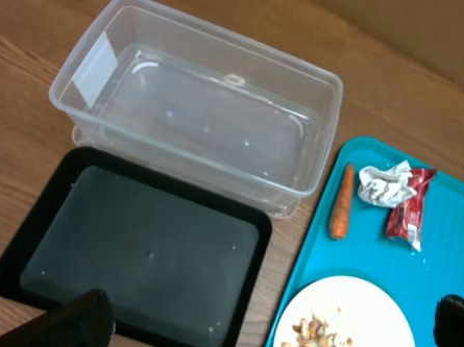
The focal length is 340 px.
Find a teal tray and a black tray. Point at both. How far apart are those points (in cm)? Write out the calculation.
Teal tray: pixel (435, 272), depth: about 50.3 cm
Black tray: pixel (129, 233), depth: about 42.5 cm
Difference across the image: about 42.7 cm
Depth difference = 50.3 - 42.5 = 7.8 cm
Total distance = sqrt(difference across the image^2 + depth difference^2) = sqrt(42.7^2 + 7.8^2) = 43.4 cm
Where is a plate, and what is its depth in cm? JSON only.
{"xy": [361, 312], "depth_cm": 45.3}
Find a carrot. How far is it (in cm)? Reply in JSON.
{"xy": [340, 217], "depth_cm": 47.3}
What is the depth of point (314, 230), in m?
0.476
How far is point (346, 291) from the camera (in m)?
0.456
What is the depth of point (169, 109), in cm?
49.4
